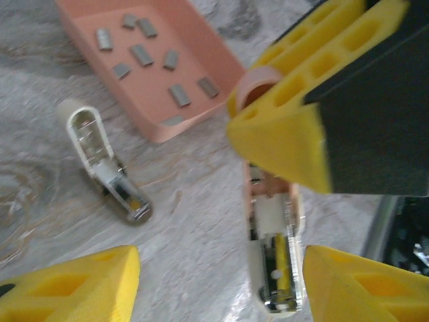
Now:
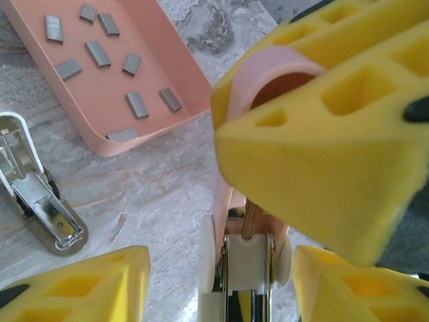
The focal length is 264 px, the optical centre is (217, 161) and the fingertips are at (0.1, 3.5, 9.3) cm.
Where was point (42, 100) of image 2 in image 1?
[102, 101]
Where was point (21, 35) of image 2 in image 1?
[80, 49]
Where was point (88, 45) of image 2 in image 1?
[132, 48]
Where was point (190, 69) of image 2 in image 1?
[222, 56]
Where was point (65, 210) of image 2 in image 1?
[132, 188]
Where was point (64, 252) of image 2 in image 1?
[134, 223]
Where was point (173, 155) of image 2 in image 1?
[216, 136]
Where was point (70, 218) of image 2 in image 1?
[137, 194]
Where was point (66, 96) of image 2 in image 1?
[121, 94]
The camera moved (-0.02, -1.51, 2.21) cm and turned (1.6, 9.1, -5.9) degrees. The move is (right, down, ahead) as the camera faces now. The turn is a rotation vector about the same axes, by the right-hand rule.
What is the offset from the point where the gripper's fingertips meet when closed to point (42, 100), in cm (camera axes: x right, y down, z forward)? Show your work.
Match in image 1: (102, 101)
Lens distortion: small, but the parallax is too slight for a reliable depth
Depth by eye ≈ 21.3 cm
Right of the camera ≈ -14.3 cm
Down from the camera ≈ -5.0 cm
Offset = (right, down, depth) - fingertips = (-14.3, -5.0, 21.3) - (0.1, 3.5, 9.3) = (-14.4, -8.5, 12.0) cm
Would closing now pinch that exact spot? no
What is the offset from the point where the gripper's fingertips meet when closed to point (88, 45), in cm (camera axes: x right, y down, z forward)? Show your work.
Match in image 1: (132, 48)
Lens distortion: small
Corrected for the turn = (132, 48) rotated by (-1.6, -9.1, 5.9) degrees = (97, 39)
Parallax in x = 97 - 88 = 9 px, too small to triangulate
Depth by eye ≈ 24.7 cm
Right of the camera ≈ -12.3 cm
Down from the camera ≈ -11.0 cm
Offset = (right, down, depth) - fingertips = (-12.3, -11.0, 24.7) - (0.1, 3.5, 9.3) = (-12.4, -14.5, 15.4) cm
Would closing now pinch that exact spot? no
